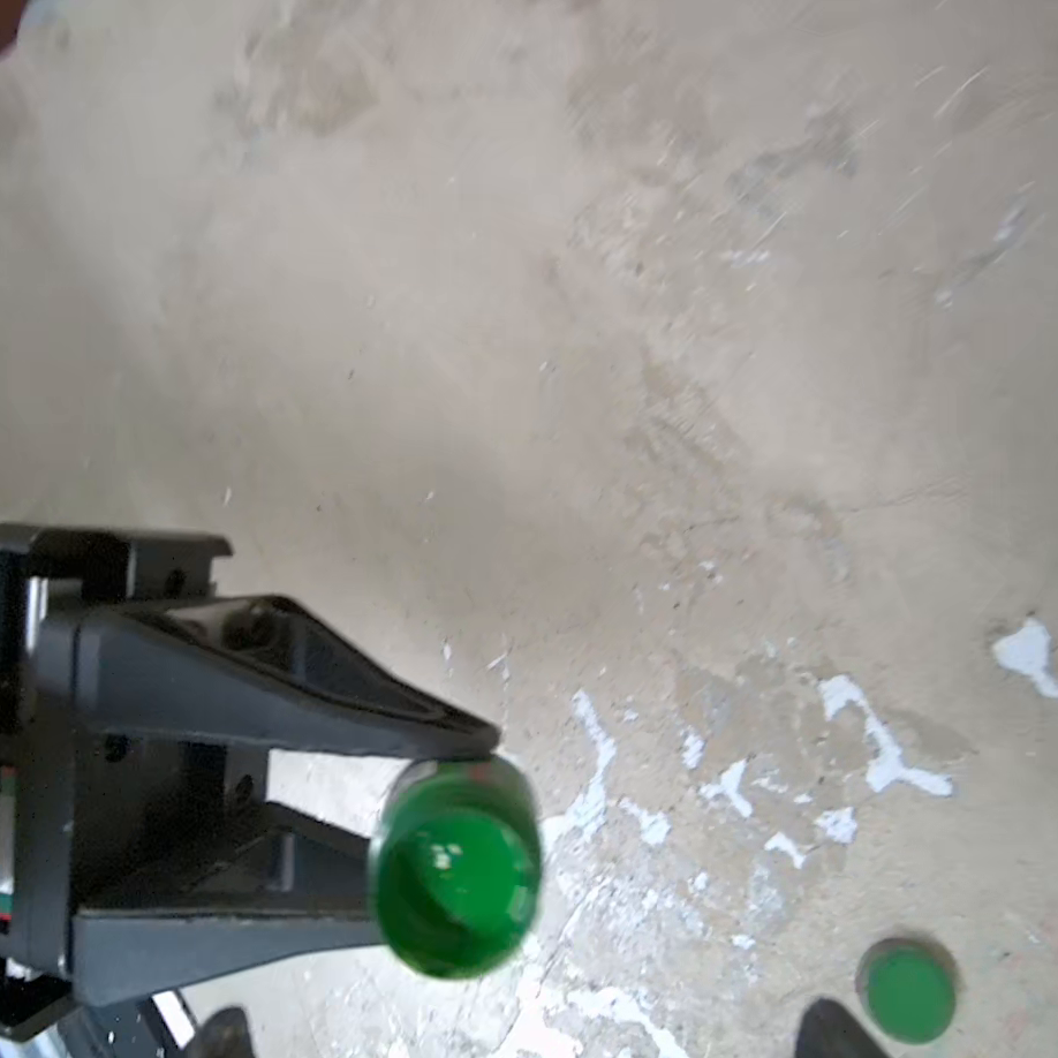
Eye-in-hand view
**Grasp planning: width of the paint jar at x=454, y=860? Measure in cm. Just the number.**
3.0

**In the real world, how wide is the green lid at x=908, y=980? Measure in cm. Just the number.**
3.6

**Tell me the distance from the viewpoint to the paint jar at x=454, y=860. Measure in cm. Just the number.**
13.7

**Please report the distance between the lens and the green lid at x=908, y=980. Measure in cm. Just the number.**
29.8

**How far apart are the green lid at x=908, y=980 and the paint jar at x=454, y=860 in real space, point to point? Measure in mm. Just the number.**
245

